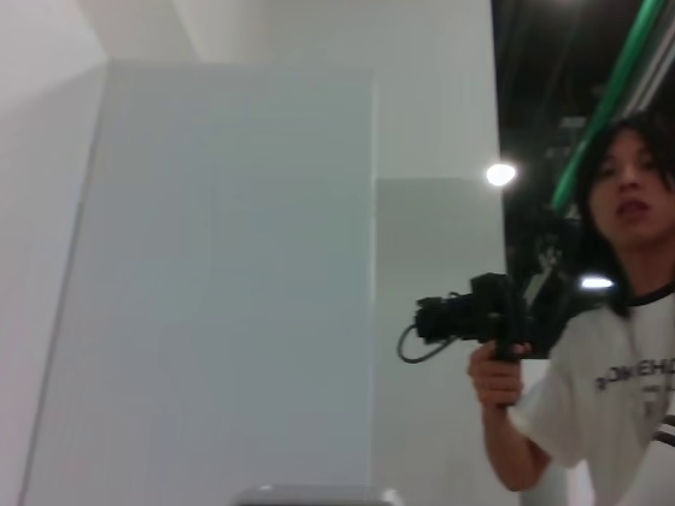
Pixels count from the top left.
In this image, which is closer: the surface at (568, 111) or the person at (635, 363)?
The person at (635, 363)
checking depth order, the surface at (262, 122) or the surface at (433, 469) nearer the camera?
The surface at (262, 122)
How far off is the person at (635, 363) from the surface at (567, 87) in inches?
171.7 inches
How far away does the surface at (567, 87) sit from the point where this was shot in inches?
199.1 inches
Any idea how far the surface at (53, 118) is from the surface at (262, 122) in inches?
11.0 inches
